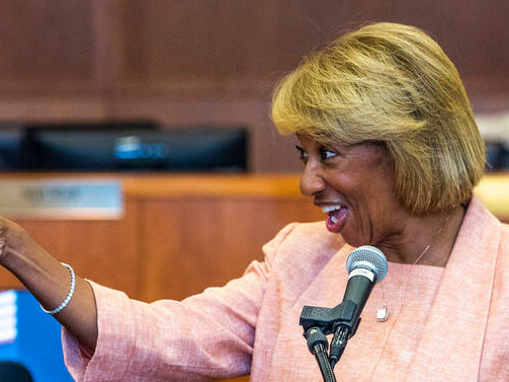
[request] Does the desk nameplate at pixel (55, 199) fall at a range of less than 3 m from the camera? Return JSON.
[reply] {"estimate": false}
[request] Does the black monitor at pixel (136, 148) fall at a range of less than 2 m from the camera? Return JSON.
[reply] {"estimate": false}
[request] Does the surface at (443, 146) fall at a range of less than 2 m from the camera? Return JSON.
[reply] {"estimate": false}
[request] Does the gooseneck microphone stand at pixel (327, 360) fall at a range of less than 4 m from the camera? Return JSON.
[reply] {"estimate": true}
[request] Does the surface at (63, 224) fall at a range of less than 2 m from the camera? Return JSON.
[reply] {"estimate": false}
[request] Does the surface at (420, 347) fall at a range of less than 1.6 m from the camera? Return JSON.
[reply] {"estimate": false}
